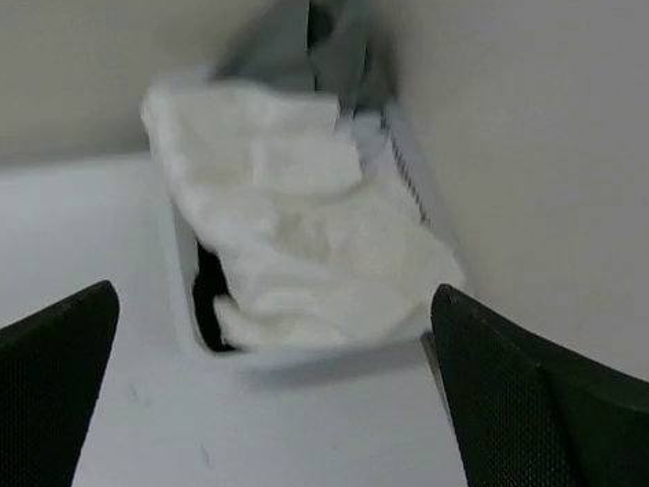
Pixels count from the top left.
> For this image, determine the depth of the surface at column 560, row 259. Roughly is fine. Don't use digits.
Thirty-eight centimetres
> Which one is closer to the lens, the surface at column 308, row 183 or the surface at column 605, row 14, in this image?
The surface at column 605, row 14
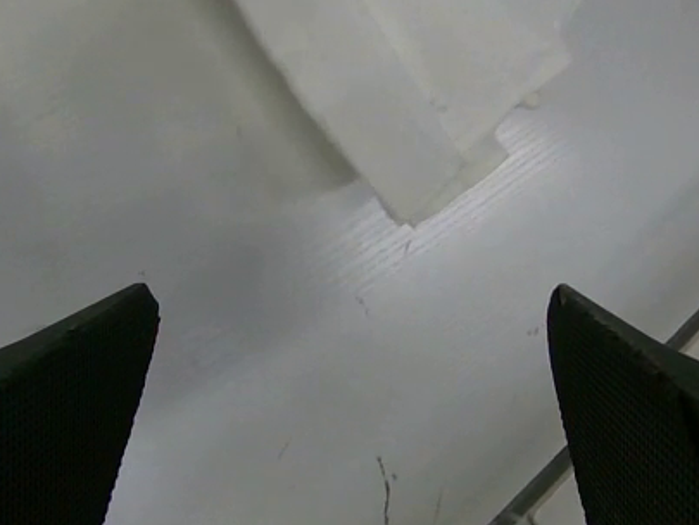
> For this image, determine the depth of the surface at column 387, row 363. Roughly is fine. Don't use digits.
Thirty-five centimetres
> Which one is closer to the lens, the surface at column 201, row 351 or the surface at column 503, row 218, in this image?
The surface at column 201, row 351
